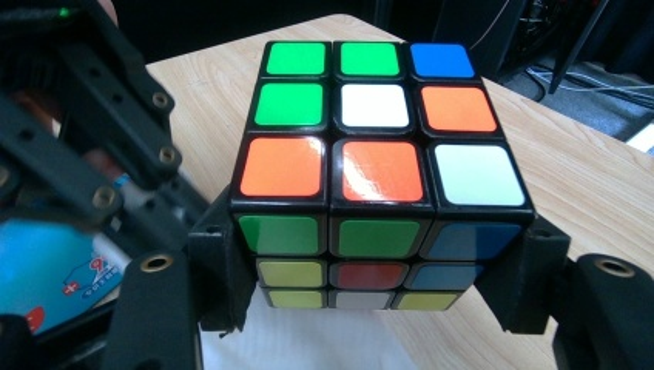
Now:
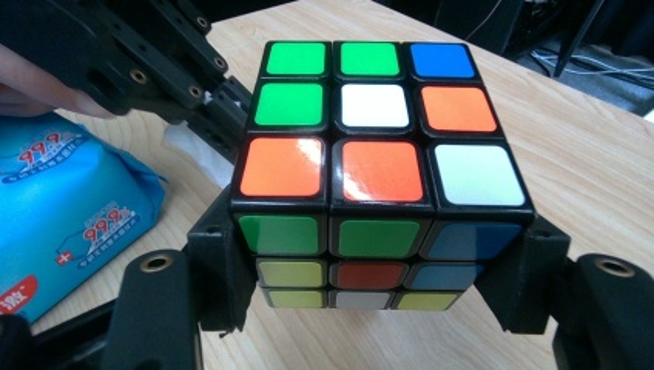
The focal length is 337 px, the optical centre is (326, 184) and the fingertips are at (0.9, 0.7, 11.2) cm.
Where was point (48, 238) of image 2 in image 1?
[56, 270]
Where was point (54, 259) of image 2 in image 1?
[61, 290]
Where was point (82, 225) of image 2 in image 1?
[89, 256]
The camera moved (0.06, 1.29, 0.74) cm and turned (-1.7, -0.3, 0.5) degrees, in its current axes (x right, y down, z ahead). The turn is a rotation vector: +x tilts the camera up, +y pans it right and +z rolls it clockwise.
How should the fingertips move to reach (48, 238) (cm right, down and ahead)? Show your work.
In image 1: (56, 270)
Lens distortion: small
With the camera's turn undone = (56, 270) rotated by (1.7, 0.3, -0.5) degrees = (62, 261)
Shift in y = 261 - 238 = 23 px
Pixels from centre = 261 - 184 = 77 px
Depth = (focal length * move down - pixels from centre * move ahead) / shift = (337 * 1.29 - 77 * 0.74) / 23 = (434.73 - 56.98) / 23 = 377.75 / 23 = 16.4 cm
Right of the camera ~ -13.7 cm
Down from the camera ~ 2.6 cm
Offset = (right, down, depth) - fingertips = (-13.7, 2.6, 16.4) - (0.9, 0.7, 11.2) = (-14.6, 1.9, 5.2) cm
Between the fingers? no
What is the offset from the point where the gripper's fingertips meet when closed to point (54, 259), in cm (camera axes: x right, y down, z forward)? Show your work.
In image 1: (61, 290)
Lens distortion: small
With the camera's turn undone = (61, 290) rotated by (1.7, 0.3, -0.5) degrees = (67, 281)
Shift in y = 281 - 259 = 22 px
Pixels from centre = 281 - 184 = 97 px
Depth = (focal length * move down - pixels from centre * move ahead) / shift = (337 * 1.29 - 97 * 0.74) / 22 = (434.73 - 71.78) / 22 = 362.95 / 22 = 16.5 cm
Right of the camera ~ -13.5 cm
Down from the camera ~ 3.7 cm
Offset = (right, down, depth) - fingertips = (-13.5, 3.7, 16.5) - (0.9, 0.7, 11.2) = (-14.4, 3.0, 5.3) cm
Between the fingers? no
